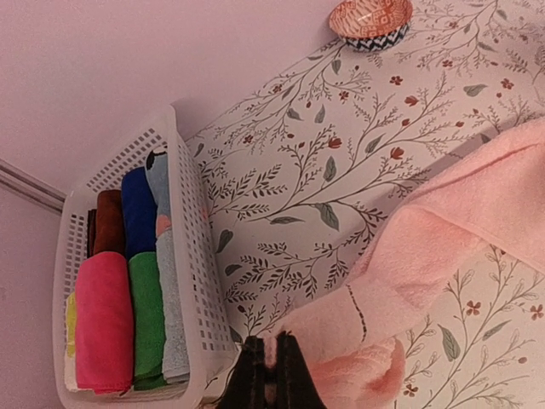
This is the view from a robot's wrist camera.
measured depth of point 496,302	7.2 inches
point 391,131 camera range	11.6 inches
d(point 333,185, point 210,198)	6.6 inches
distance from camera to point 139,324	10.7 inches
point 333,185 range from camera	12.0 inches
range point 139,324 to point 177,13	14.6 inches
